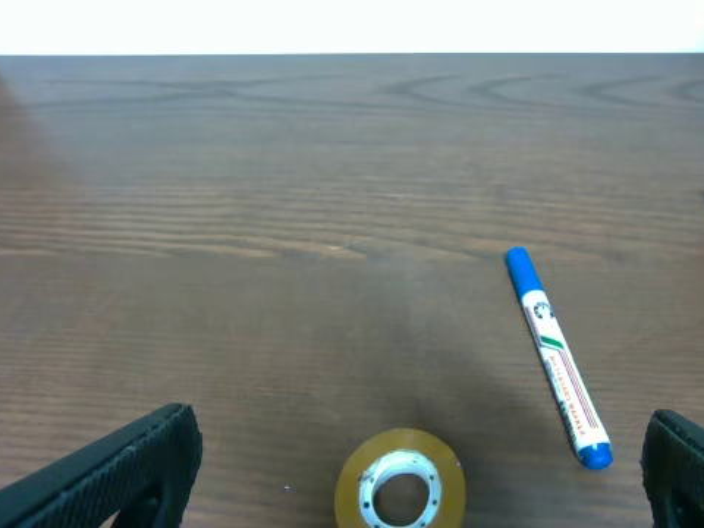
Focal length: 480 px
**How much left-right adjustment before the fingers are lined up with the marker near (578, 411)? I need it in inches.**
3.1 inches right

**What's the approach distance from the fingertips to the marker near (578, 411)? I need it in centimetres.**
10.6 centimetres

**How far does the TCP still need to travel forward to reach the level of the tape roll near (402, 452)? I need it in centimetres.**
8.6 centimetres

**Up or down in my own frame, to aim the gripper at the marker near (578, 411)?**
down

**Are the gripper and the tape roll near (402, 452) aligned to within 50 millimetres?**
nope

